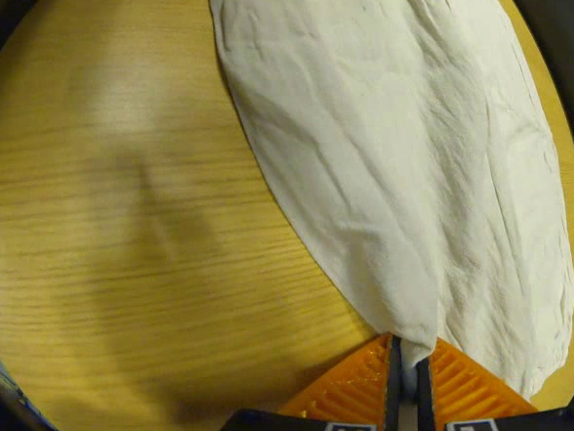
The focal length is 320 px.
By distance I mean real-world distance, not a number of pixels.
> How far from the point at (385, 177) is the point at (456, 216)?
Straight-line distance, the point at (456, 216) to the point at (385, 177): 52 millimetres.
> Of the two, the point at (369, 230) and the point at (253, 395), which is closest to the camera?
Between the point at (369, 230) and the point at (253, 395), the lens is nearest to the point at (253, 395).
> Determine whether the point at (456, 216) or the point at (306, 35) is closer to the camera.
Of the two, the point at (456, 216) and the point at (306, 35), the one nearest the camera is the point at (306, 35).
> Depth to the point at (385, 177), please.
The depth of the point at (385, 177) is 128 millimetres.
